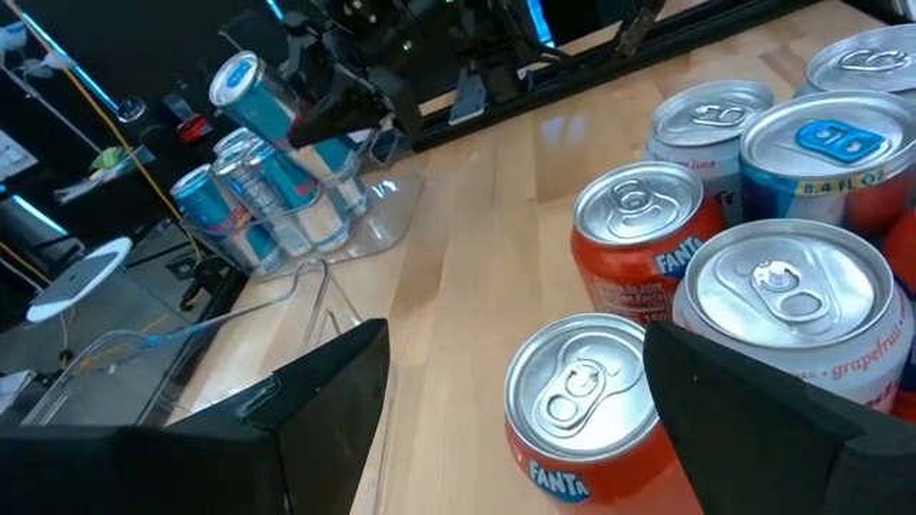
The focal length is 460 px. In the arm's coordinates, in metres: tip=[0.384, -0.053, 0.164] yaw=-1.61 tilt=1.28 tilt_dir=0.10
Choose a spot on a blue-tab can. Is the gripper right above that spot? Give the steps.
Blue-tab can: at (827, 149)
Where the gripper would land: (566, 449)
Gap right in the picture ≈ 0.114 m
Gap up in the picture ≈ 0.077 m
Picture right, in the arm's axes = (cos(yaw), sin(yaw)) = (cos(-1.61), sin(-1.61)) = (-0.039, -0.999)
Picture up, in the arm's axes = (-sin(yaw), cos(yaw)) = (0.999, -0.039)
Move = gap right * picture right + gap up * picture up = 0.114 * (-0.039, -0.999) + 0.077 * (0.999, -0.039) = (0.072, -0.117) m
New position = tip + move = (0.384, -0.053) + (0.072, -0.117) = (0.456, -0.170) m
Distance to move = sqrt(0.072^2 + (-0.117)^2) = 0.137 m
Lined up (within 0.02 m)? 0.137 >= 0.02, so no
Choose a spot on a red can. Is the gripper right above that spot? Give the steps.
Red can: at (647, 216)
Where the gripper would land: (566, 449)
Gap right in the picture ≈ 0.053 m
Gap up in the picture ≈ 0.088 m
Picture right, in the arm's axes = (cos(yaw), sin(yaw)) = (cos(-1.61), sin(-1.61)) = (-0.039, -0.999)
Picture up, in the arm's axes = (-sin(yaw), cos(yaw)) = (0.999, -0.039)
Move = gap right * picture right + gap up * picture up = 0.053 * (-0.039, -0.999) + 0.088 * (0.999, -0.039) = (0.086, -0.056) m
New position = tip + move = (0.384, -0.053) + (0.086, -0.056) = (0.470, -0.109) m
Distance to move = sqrt(0.086^2 + (-0.056)^2) = 0.103 m
Lined up (within 0.02 m)? 0.103 >= 0.02, so no
